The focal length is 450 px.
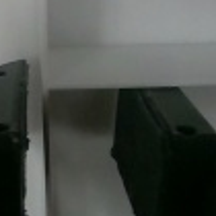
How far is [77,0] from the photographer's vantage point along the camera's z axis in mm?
107

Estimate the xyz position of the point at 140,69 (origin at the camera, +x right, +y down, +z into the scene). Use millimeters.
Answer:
(6, -8, 93)

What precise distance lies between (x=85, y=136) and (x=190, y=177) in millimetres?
50

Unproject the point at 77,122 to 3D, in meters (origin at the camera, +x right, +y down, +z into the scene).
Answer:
(-0.008, 0.003, 0.110)

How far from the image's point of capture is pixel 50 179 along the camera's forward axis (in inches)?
4.94

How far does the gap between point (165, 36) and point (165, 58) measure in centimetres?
1.0

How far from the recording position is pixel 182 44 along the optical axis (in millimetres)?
116

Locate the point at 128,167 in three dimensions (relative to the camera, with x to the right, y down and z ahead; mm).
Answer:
(4, 12, 91)

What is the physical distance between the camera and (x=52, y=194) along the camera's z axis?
0.420ft

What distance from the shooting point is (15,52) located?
0.11 m

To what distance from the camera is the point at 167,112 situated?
3.16 inches

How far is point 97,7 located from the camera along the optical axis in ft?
0.36

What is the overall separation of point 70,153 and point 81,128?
0.51 inches

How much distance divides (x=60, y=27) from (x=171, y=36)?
28 millimetres

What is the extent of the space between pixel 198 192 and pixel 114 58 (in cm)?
3.9

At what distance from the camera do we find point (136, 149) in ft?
0.28

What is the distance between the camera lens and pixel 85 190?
129mm
